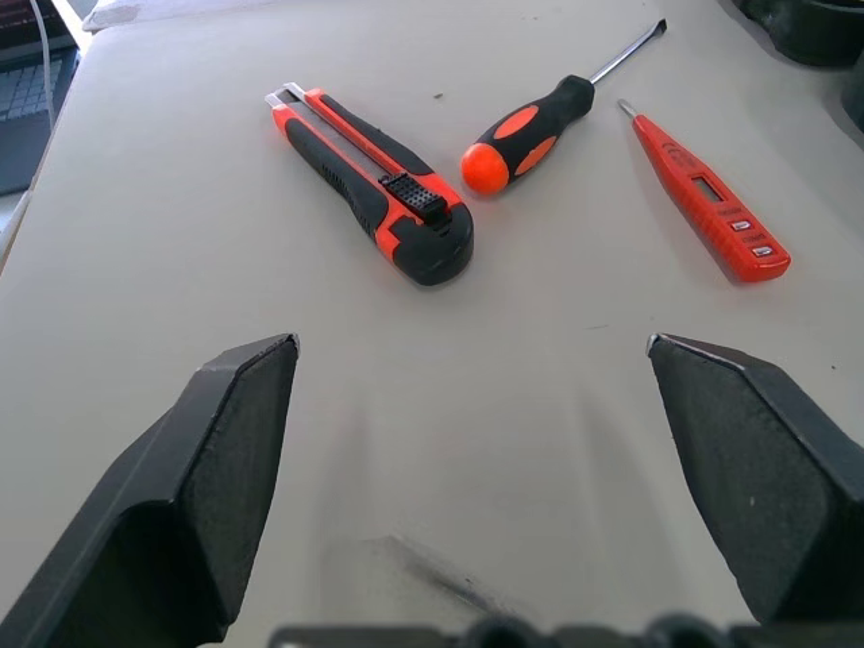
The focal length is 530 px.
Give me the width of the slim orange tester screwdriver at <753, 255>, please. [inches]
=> 0.7
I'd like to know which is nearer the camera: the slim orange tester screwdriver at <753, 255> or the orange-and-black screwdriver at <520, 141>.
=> slim orange tester screwdriver
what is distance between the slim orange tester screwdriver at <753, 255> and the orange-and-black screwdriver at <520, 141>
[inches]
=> 3.8
